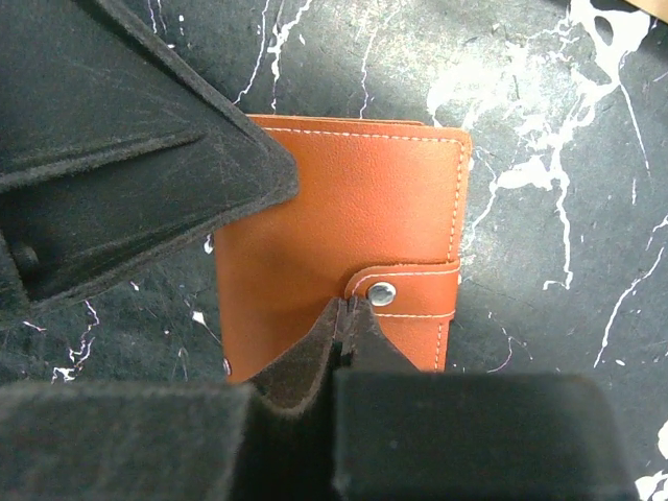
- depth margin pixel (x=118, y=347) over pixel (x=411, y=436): 15.2 cm
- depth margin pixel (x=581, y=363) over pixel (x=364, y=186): 3.7 cm
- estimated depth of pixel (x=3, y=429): 3.3 cm
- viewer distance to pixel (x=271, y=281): 15.3 cm
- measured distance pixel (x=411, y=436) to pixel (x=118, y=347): 17.8 cm
